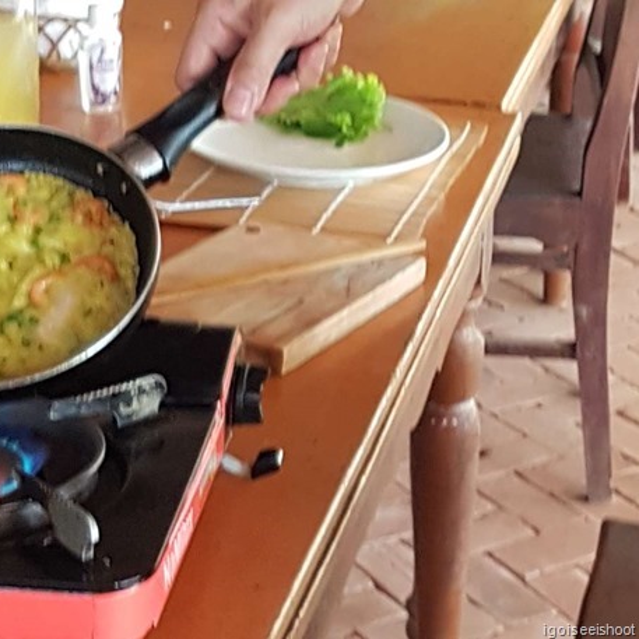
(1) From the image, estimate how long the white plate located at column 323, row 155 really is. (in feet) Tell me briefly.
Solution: Roughly 0.7 feet.
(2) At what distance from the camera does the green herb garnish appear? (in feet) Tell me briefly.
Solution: Close to 6.0 feet.
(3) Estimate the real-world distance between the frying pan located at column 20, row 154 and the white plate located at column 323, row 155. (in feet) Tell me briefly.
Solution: The distance is about 1.5 feet.
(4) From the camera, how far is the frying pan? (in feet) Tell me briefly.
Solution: I'd estimate 4.6 feet.
